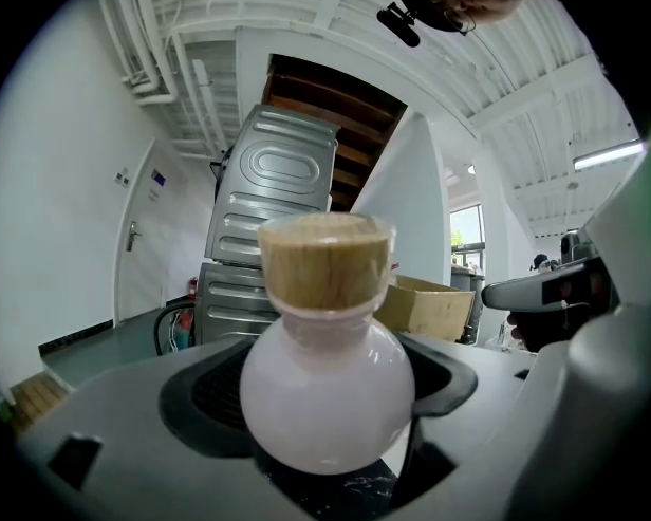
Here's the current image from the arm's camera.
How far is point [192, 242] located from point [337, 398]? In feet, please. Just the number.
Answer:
10.9
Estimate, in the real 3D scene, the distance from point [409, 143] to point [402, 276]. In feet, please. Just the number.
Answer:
4.2
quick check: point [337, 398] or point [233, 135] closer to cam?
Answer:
point [337, 398]
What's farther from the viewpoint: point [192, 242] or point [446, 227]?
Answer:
point [192, 242]
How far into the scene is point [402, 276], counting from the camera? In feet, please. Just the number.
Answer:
3.8
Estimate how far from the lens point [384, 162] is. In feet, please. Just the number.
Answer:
5.1
